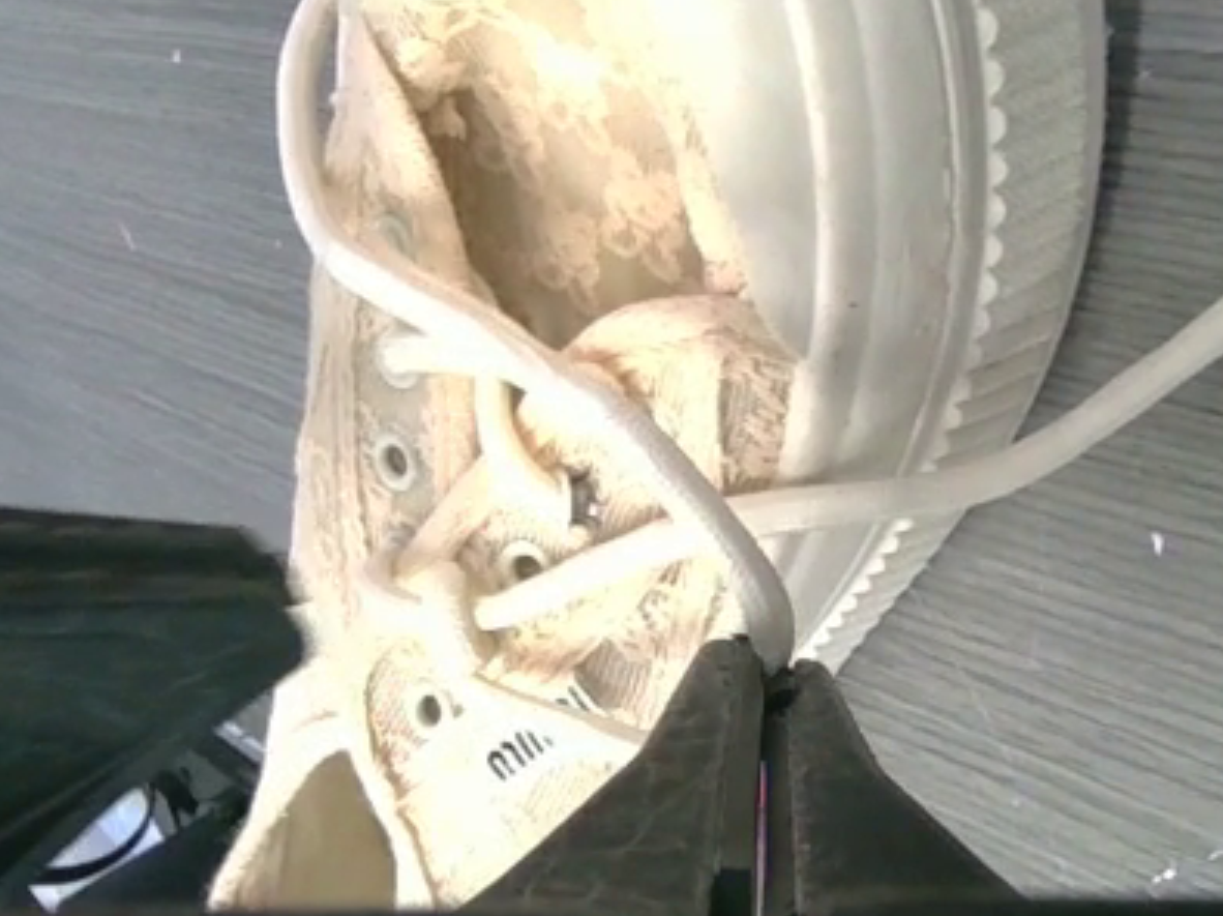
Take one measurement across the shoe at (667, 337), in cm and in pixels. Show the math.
Real size ≈ 10.3 cm
Endpoints: (312, 308), (1043, 368)
Size in the image = √((1043 - 312)² + (368 - 308)²) = 733 px
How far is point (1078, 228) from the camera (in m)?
0.159
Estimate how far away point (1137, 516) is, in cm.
18.0
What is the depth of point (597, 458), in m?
0.169
